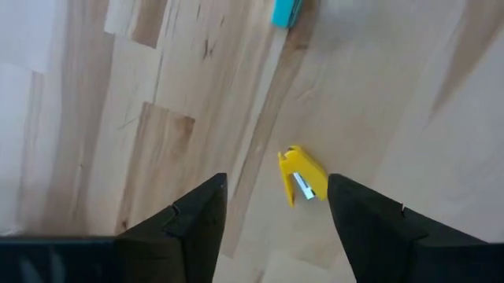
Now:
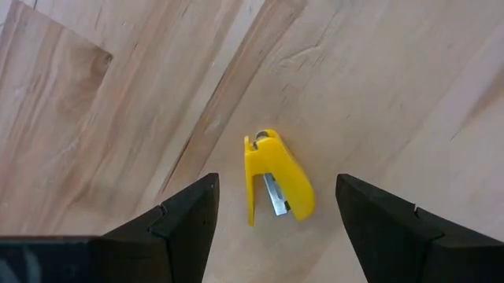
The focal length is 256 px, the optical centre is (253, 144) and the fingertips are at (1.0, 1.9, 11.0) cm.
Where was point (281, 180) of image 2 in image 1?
[306, 176]
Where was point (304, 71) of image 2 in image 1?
[308, 104]
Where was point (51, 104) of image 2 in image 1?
[166, 153]
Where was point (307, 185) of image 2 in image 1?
[323, 178]
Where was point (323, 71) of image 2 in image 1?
[321, 102]
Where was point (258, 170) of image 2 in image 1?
[289, 171]
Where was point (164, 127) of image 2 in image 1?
[230, 155]
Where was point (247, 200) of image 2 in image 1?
[286, 191]
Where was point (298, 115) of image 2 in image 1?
[311, 132]
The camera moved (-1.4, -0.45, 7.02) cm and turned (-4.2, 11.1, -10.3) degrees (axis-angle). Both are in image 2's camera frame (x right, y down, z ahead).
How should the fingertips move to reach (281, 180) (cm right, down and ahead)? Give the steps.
Same point in image 1: (306, 176)
Lens distortion: small
With the camera's turn undone = (306, 176) rotated by (4.2, -11.1, 10.3) degrees = (251, 161)
Parallax in x = 251 − 281 = -30 px
Pixels from centre = 251 − 253 = -2 px
Depth = (focal length × move right − pixels from centre × move ahead) ÷ parallax = (256 × (-1.4) − (-2) × 7.02) ÷ (-30) = (-358.4 − (-14.04)) ÷ (-30) = -344.36 ÷ (-30) = 11.5 cm
Right of the camera = (x − centre x) × depth ÷ focal length = (281 − 253) × 11.5 ÷ 256 = 1.3 cm
Down from the camera = (y − centre y) × depth ÷ focal length = (180 − 144) × 11.5 ÷ 256 = 1.6 cm
From the fingertips = (right, down, depth) − fingertips = (1.3, 1.6, 11.5) − (1.0, 1.9, 11.0) = (0.3, -0.3, 0.5) cm
Between the fingers? maybe
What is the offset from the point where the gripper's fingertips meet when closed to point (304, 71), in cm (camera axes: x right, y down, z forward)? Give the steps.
Same point in image 1: (308, 104)
Lens distortion: small
With the camera's turn undone = (308, 104) rotated by (4.2, -11.1, 10.3) degrees = (266, 92)
Parallax in x = 266 − 304 = -38 px
Pixels from centre = 266 − 253 = 13 px
Depth = (focal length × move right − pixels from centre × move ahead) ÷ parallax = (256 × (-1.4) − 13 × 7.02) ÷ (-38) = (-358.4 − 91.26) ÷ (-38) = -449.66 ÷ (-38) = 11.8 cm
Right of the camera = (x − centre x) × depth ÷ focal length = (304 − 253) × 11.8 ÷ 256 = 2.4 cm
Down from the camera = (y − centre y) × depth ÷ focal length = (71 − 144) × 11.8 ÷ 256 = -3.4 cm
From the fingertips = (right, down, depth) − fingertips = (2.4, -3.4, 11.8) − (1.0, 1.9, 11.0) = (1.4, -5.3, 0.8) cm
Between the fingers? no
